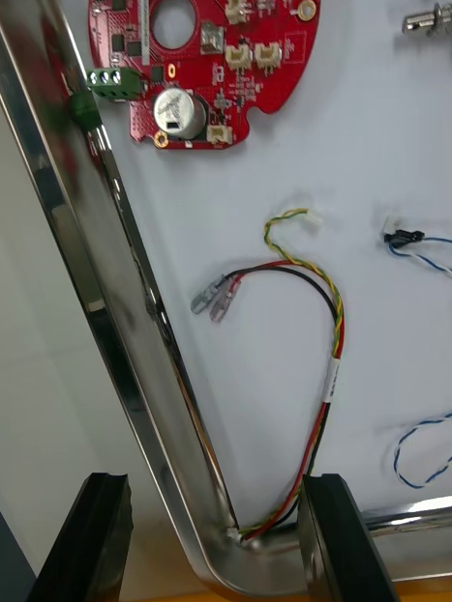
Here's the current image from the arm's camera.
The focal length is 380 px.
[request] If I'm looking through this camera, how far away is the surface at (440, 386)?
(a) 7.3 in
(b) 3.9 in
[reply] (a) 7.3 in
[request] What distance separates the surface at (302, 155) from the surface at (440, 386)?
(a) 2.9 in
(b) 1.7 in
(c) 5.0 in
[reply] (c) 5.0 in
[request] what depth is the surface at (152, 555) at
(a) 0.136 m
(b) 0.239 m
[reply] (b) 0.239 m
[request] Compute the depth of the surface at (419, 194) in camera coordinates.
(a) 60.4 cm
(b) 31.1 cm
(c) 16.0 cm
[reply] (c) 16.0 cm
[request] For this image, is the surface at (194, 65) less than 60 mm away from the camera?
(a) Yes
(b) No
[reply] (b) No
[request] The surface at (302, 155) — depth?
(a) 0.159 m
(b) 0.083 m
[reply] (a) 0.159 m
